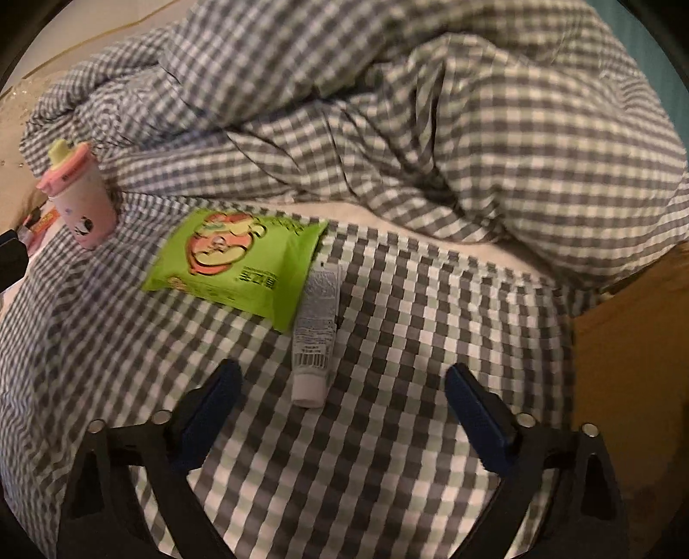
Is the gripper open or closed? The gripper is open, with its two fingers spread apart.
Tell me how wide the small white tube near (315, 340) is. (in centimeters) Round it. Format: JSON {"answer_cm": 3}
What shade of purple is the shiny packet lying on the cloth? The packet isn't purple; it is bright lime green.
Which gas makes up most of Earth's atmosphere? Nitrogen
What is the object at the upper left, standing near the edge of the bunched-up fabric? It is a pink cup or bottle with a yellow piece on top.
